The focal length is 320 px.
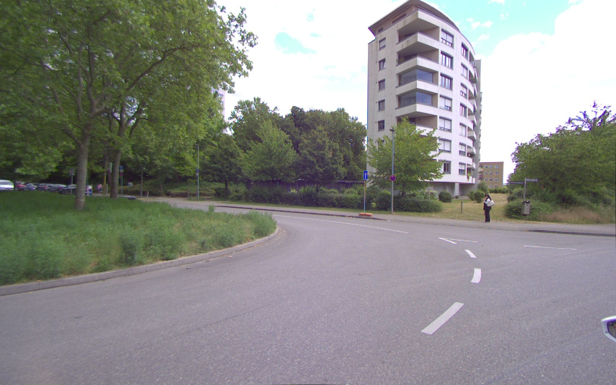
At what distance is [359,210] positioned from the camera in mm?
21643

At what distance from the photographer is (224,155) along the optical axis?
121 ft

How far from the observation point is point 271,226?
1229cm

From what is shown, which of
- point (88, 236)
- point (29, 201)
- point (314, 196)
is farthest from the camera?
point (314, 196)

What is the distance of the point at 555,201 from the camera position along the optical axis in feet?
78.5

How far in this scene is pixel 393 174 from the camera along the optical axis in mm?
22551

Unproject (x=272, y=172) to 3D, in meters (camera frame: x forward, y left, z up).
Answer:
(32.57, 3.93, 2.26)

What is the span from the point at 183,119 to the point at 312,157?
1176 centimetres

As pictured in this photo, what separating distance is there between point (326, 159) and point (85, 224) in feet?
70.1

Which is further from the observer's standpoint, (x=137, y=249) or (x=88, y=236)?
(x=88, y=236)

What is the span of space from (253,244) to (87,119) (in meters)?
9.80

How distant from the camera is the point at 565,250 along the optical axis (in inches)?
375

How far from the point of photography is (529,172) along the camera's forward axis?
78.0 feet

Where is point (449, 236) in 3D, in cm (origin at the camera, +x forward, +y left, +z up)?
(1223, -540, -154)

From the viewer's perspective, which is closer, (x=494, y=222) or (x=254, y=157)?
(x=494, y=222)

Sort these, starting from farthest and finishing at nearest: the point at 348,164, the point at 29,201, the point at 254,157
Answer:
1. the point at 348,164
2. the point at 254,157
3. the point at 29,201

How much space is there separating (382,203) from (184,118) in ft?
51.2

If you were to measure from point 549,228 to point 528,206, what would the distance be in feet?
18.3

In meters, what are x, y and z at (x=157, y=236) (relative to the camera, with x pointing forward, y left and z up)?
(7.06, 3.41, -0.89)

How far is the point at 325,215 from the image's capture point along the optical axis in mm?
20824

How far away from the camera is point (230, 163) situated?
3757 cm

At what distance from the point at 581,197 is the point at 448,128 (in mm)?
20681

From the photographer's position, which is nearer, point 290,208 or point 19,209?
point 19,209
